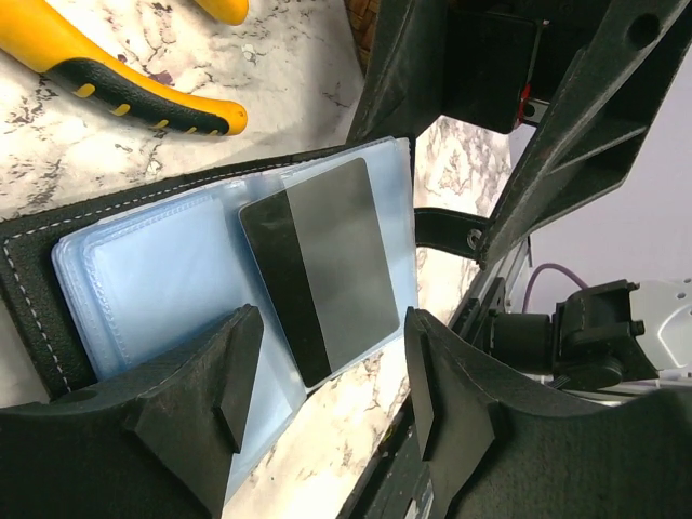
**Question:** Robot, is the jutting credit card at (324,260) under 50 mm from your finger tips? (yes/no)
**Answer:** yes

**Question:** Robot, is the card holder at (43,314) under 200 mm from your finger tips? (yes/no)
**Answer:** yes

